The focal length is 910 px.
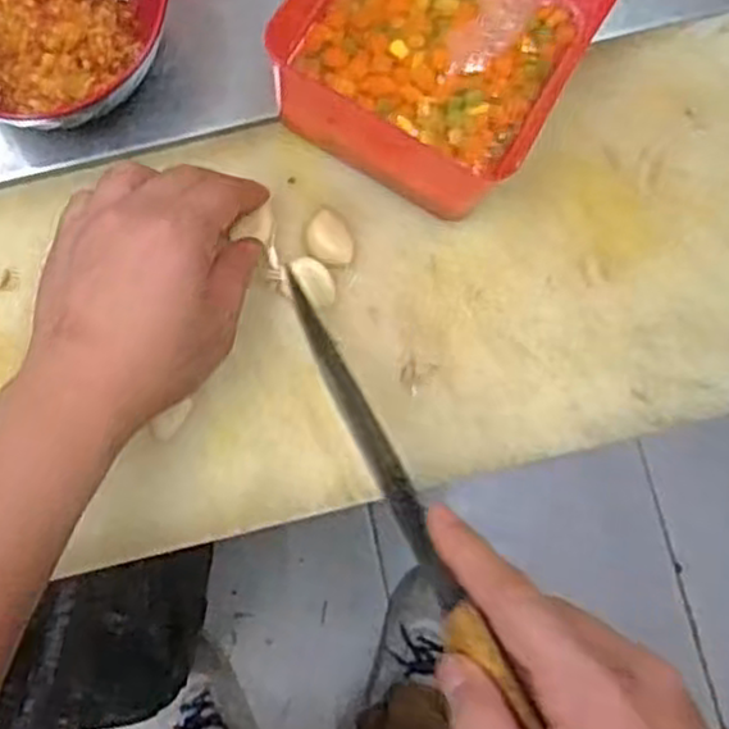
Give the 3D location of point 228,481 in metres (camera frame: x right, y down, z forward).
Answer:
(-0.066, 0.055, 0.443)

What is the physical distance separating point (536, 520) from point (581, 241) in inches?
37.82

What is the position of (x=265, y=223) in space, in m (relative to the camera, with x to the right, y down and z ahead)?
(-0.050, -0.072, 0.453)

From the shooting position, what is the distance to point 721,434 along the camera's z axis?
1524mm

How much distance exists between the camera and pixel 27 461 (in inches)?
13.50

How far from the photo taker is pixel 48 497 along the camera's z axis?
342mm

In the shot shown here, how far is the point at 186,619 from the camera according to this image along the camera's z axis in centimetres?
93.6

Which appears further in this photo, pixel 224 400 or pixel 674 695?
pixel 224 400

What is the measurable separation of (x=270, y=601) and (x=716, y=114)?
3.245 feet

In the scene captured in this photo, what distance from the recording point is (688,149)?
1.574 feet

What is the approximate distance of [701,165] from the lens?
1.565ft

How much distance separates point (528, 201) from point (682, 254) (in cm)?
7.9

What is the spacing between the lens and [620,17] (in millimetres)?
535

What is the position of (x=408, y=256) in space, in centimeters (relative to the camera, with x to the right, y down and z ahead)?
(2.2, -5.6, 46.6)

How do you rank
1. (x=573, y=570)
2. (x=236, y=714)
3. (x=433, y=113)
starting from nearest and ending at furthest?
1. (x=433, y=113)
2. (x=236, y=714)
3. (x=573, y=570)

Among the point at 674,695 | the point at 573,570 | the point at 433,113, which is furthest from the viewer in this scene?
the point at 573,570

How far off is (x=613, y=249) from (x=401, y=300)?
11.0 centimetres

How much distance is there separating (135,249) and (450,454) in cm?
18.6

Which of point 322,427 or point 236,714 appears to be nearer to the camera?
point 322,427

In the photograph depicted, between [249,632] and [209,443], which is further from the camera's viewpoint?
[249,632]

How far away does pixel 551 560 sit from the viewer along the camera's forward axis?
1.38 m

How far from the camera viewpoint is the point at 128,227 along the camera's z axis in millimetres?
367

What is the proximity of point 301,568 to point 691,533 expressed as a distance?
653 millimetres
